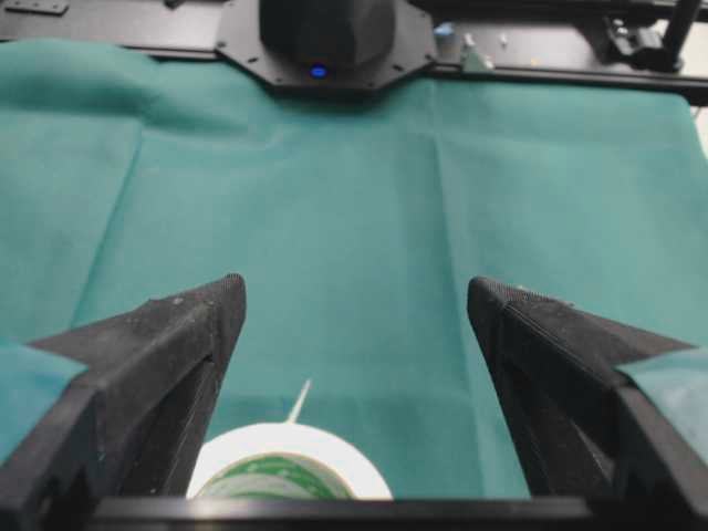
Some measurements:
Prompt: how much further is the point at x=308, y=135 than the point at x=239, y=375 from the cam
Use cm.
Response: 14.2

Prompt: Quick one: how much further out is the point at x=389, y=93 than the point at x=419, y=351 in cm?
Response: 16.1

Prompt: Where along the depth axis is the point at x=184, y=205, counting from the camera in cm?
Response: 51.6

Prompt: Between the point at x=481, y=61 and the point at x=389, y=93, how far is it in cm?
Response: 10.0

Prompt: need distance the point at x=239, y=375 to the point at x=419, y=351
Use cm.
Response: 11.3

